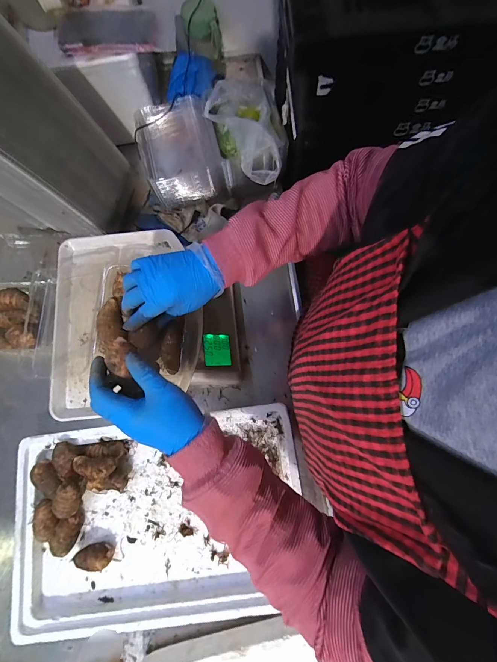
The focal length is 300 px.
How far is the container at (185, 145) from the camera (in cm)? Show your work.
Opposite edges: (165, 104), (193, 204)
Actual span ≈ 20.9 cm
Span in pixels = √((193 − 165)² + (204 − 104)²) = 104 px
Distance from the camera = focal length × actual span / span in pixels = 300 × 20.9 / 104 = 60.3 cm
